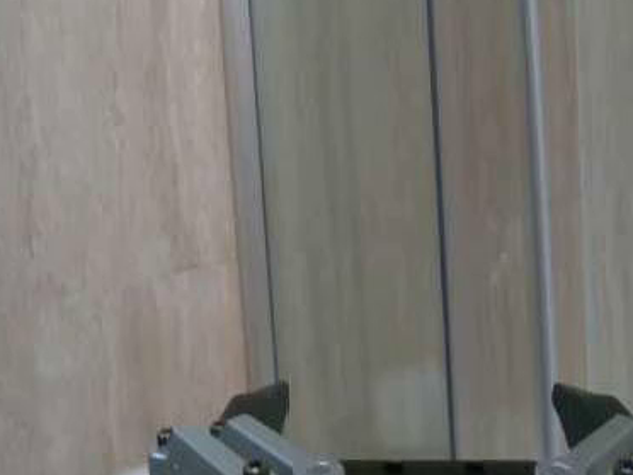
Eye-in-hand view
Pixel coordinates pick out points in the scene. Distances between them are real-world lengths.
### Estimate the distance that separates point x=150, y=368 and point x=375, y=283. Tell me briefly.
approx 35.6 centimeters

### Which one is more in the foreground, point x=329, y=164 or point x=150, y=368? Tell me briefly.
The nearer one is point x=329, y=164.

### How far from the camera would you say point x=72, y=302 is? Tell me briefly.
Approximately 72.6 centimeters.

